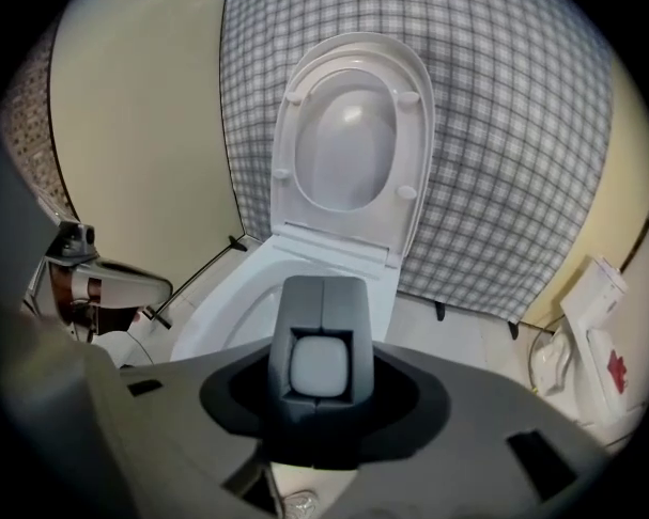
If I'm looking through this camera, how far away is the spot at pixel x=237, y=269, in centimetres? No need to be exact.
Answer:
36 centimetres
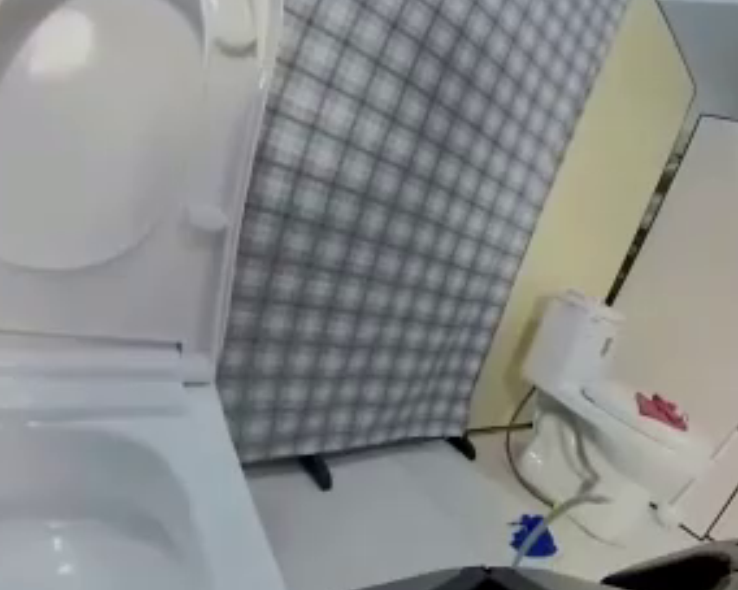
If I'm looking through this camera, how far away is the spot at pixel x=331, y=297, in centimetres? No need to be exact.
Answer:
84 centimetres
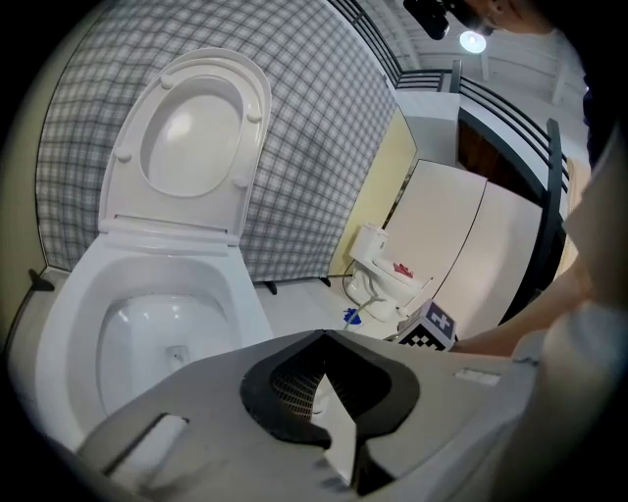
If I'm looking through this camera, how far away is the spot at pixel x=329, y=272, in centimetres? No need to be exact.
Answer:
133 centimetres
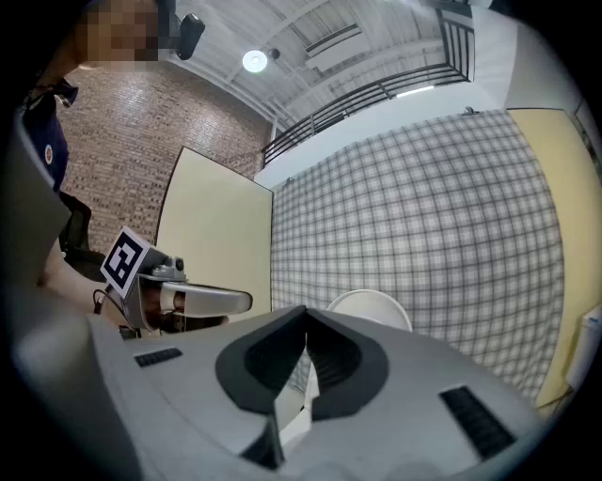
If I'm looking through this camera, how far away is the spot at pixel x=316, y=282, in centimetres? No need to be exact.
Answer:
84 centimetres
